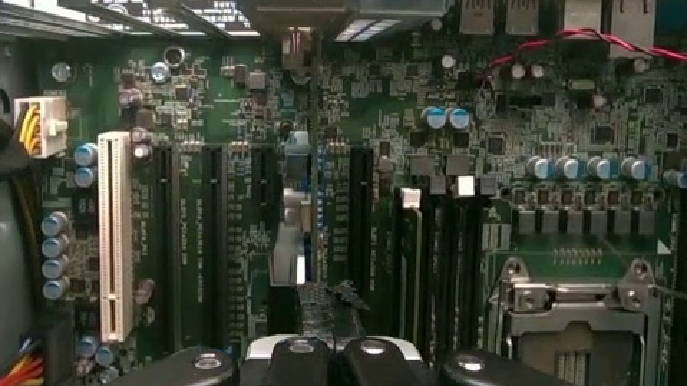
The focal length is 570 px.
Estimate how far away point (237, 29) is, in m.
0.23
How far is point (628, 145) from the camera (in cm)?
24.0
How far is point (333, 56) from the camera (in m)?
0.24
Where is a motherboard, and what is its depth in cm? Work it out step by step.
Position in the image: (478, 191)
Endpoints: (43, 177), (677, 206)
Apparent size = sqrt((677 - 43)^2 + (206 - 177)^2) = 635 px
Actual size: about 27.2 cm
Depth = focal length * actual size / apparent size = 570 * 27.2 / 635 = 24.4 cm
